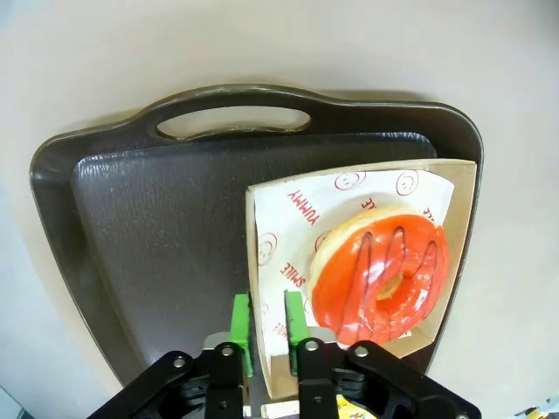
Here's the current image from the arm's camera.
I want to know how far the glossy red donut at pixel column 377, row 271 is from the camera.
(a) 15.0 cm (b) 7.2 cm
a
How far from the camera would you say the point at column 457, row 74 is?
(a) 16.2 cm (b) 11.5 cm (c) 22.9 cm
a
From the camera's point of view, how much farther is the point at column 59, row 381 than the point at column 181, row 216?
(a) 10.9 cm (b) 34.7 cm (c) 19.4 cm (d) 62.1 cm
a
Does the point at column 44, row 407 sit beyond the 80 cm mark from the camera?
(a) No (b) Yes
a
